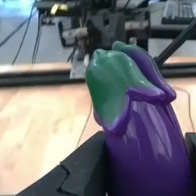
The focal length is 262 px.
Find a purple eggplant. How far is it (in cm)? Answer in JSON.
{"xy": [141, 147], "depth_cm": 8.5}
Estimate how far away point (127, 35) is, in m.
0.532
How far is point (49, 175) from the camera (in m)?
0.069
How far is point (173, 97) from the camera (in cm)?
9.3
